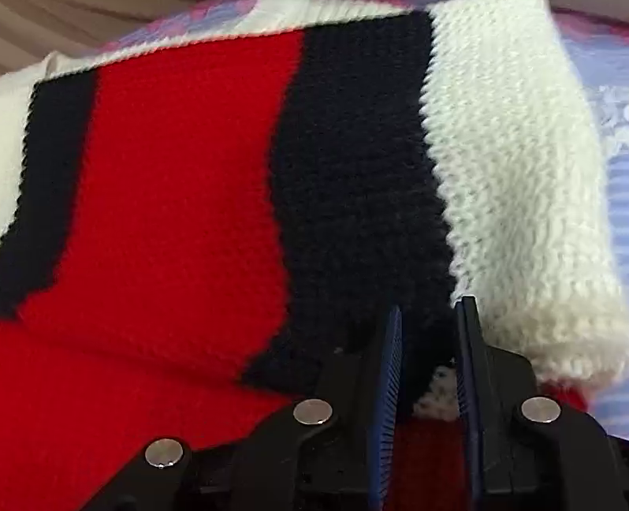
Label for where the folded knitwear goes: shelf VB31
Question: Which of the two, the point at [154, 330] or the point at [505, 324], is further from the camera?
Answer: Probably the point at [154, 330].

Question: distance the point at [154, 330] and the sweater at [140, 205]
Answer: Roughly 4.5 cm.

Question: From where the camera sits, does the sweater at [140, 205] lie nearer than the point at [510, 158]? (yes/no)
Answer: No.

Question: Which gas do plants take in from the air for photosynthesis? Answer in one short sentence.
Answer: Plants take in carbon dioxide for photosynthesis.

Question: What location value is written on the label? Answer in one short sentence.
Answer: The label gives the location as VB31.

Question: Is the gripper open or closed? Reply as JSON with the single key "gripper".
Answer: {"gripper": "open"}

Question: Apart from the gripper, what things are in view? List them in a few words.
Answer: striped knitwear, blue patterned cloth, beige fabric

Question: Estimate depth: the point at [410, 53].
Answer: It's 15.3 cm away.

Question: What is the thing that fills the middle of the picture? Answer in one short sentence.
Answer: It is a knitted item with red, black and white stripes.

